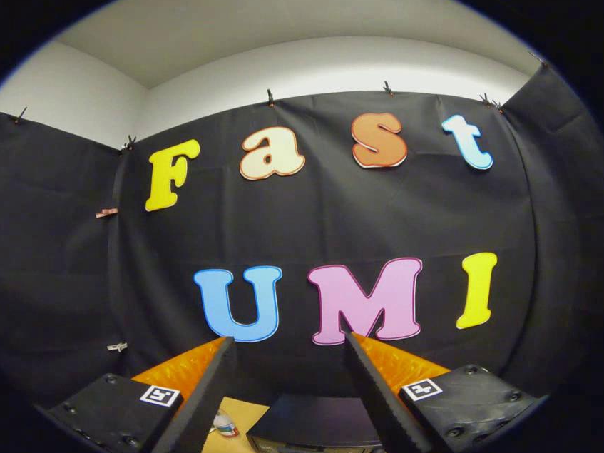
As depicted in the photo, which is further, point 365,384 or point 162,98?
point 162,98

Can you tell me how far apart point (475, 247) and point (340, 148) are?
58.4cm

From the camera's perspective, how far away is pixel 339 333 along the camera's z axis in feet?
2.05

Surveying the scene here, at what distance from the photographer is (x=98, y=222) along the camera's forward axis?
70.7cm

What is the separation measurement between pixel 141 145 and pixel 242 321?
3.308ft

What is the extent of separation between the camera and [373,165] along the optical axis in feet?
2.26

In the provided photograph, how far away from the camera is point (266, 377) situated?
0.64m

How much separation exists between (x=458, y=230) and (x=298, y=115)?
0.72 metres

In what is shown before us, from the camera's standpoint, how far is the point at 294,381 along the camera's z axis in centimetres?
62.2

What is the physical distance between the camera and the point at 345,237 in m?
0.67

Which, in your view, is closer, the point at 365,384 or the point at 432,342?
the point at 365,384

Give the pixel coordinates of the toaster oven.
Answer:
(319,436)

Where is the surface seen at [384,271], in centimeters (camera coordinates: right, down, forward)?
(24.3, 14.8, 63.0)

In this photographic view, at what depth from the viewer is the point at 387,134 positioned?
69.0cm

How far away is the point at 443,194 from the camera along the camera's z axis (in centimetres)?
63.0

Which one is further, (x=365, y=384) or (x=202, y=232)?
(x=202, y=232)

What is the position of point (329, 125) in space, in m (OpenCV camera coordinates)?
(0.102, -0.406, 0.735)

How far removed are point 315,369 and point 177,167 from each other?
0.99 meters
